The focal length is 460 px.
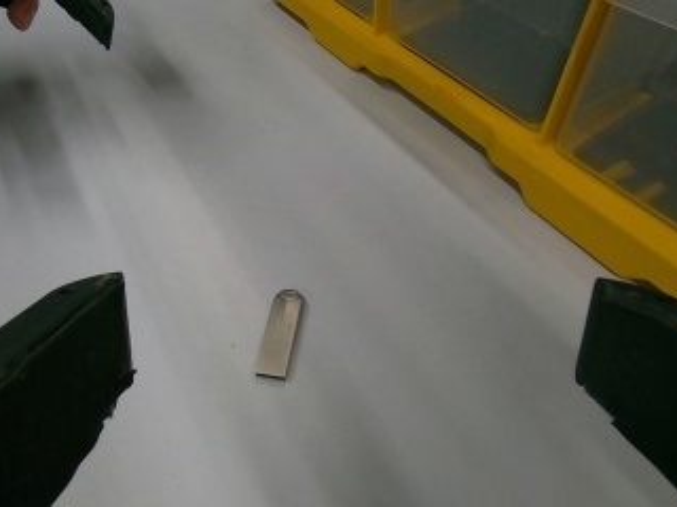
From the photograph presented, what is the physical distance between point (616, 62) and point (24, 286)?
0.264 meters

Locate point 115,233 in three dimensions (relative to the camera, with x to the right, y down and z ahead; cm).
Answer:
(-11.3, -1.0, 22.5)

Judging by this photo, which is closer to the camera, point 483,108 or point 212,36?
point 483,108

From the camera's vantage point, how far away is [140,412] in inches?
6.69

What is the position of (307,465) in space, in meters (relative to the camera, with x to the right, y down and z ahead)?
(-0.011, 0.073, 0.157)

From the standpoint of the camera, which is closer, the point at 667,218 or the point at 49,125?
the point at 667,218

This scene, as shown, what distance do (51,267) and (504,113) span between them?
0.759ft

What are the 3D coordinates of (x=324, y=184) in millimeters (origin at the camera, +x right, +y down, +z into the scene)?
(-8, -35, 238)

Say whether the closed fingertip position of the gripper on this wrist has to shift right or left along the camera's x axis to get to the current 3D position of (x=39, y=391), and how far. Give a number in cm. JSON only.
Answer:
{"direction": "left", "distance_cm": 4.1}

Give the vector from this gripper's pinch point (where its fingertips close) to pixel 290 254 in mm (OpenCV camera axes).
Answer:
(-23, -6, 100)

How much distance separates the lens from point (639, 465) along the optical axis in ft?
0.508

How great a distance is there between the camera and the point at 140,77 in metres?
0.311

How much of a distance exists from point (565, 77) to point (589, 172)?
41 mm

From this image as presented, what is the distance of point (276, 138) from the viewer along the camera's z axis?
0.263m

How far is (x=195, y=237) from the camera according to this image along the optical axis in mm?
221

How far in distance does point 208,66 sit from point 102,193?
0.413ft

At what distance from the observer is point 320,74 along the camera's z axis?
299mm

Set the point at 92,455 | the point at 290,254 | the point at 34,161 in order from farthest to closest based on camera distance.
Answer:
the point at 34,161
the point at 290,254
the point at 92,455

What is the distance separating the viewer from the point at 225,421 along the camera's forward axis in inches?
6.59

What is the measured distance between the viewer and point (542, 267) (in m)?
0.202

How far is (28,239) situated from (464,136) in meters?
0.236

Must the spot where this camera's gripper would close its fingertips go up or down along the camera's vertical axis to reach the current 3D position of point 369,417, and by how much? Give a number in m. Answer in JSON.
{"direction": "down", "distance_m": 0.053}

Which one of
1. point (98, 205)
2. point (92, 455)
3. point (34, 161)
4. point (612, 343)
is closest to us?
point (612, 343)

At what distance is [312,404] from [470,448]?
57 mm

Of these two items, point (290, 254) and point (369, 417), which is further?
point (290, 254)

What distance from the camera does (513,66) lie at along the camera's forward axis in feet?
0.684

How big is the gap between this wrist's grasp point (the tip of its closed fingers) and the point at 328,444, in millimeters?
78
